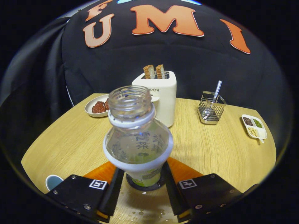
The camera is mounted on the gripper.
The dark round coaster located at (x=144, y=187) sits 6 in from the camera.
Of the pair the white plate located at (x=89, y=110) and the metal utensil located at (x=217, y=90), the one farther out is the white plate.
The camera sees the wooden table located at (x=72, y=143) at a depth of 11 in.
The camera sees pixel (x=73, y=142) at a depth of 11 in.
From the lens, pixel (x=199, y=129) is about 12 in away.
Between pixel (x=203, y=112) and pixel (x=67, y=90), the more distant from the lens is pixel (x=67, y=90).
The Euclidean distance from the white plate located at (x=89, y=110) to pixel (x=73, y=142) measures 8 in.
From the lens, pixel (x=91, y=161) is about 9 in away.
